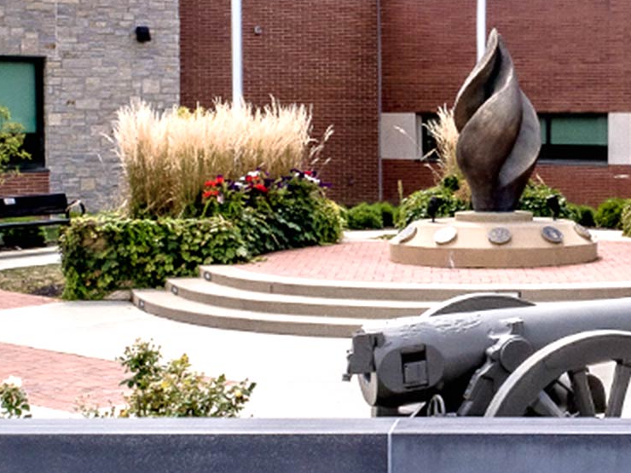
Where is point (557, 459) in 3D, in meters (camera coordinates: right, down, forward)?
(0.73, 0.67, 4.48)

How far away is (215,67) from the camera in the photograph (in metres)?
26.9

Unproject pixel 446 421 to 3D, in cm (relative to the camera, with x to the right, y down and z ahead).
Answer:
(41, 58, 471)

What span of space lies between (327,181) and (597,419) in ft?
77.5

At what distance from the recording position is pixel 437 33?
2768 cm

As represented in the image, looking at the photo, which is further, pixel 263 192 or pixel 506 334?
pixel 263 192

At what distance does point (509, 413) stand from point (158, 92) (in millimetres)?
21132

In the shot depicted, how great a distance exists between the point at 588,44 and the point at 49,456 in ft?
71.9

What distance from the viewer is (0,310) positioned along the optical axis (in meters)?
15.4

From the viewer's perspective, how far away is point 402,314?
1327 cm

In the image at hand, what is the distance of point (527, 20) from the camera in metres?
26.5

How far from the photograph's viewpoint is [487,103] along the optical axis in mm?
15909

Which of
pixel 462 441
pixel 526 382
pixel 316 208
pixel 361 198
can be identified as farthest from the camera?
pixel 361 198

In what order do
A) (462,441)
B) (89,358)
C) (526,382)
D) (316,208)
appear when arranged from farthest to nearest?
(316,208) > (89,358) > (526,382) > (462,441)

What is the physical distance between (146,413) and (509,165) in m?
10.4

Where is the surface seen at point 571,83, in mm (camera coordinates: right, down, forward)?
(4459, -2658, 25858)

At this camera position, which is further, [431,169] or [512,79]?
[431,169]

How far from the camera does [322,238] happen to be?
17973mm

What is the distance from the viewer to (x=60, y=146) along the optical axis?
25.0m

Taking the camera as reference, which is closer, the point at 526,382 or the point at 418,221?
the point at 526,382

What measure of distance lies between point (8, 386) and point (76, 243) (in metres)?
9.87

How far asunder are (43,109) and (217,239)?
9.42 meters

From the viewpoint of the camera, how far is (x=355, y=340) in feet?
19.5
